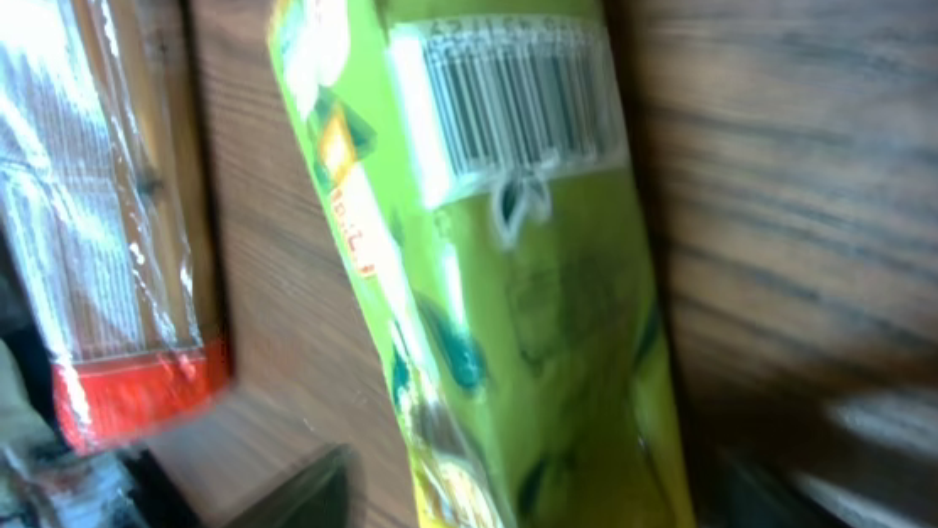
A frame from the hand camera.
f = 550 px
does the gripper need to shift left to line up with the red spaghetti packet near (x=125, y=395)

Yes

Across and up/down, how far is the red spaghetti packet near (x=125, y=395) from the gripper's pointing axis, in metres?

Move 0.178 m left and 0.074 m down.

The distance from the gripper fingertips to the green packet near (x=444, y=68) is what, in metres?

roughly 0.067 m

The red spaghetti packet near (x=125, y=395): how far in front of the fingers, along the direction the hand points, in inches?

Looks like 4.6 in.

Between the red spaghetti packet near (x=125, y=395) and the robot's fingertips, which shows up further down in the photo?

In the photo, the robot's fingertips appear further down.

